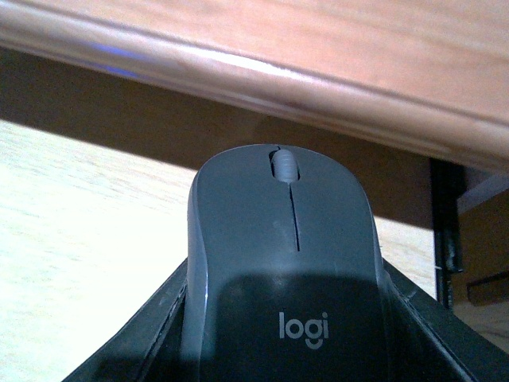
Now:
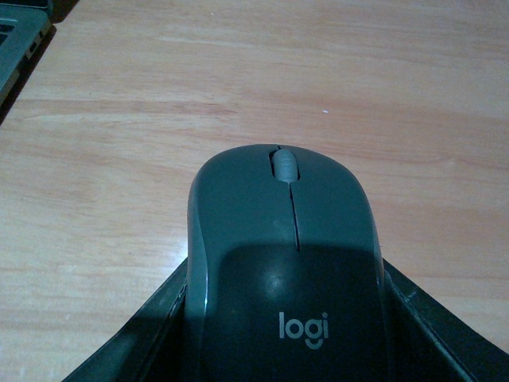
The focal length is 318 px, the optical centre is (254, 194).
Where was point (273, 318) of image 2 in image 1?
moved
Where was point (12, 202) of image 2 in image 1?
out of view
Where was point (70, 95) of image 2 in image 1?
out of view
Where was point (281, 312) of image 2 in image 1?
moved
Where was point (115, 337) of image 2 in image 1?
on the gripper
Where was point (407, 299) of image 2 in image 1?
on the gripper
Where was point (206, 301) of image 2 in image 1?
moved
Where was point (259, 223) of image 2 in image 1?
moved
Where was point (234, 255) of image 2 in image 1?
moved
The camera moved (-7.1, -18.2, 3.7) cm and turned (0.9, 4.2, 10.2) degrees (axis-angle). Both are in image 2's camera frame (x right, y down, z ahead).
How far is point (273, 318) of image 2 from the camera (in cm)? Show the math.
Match in image 1: it moved, so can't triangulate
Estimated depth ~ 7.0 cm
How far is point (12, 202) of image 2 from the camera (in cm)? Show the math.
Match in image 1: out of view, so can't triangulate
Estimated depth ~ 14.0 cm
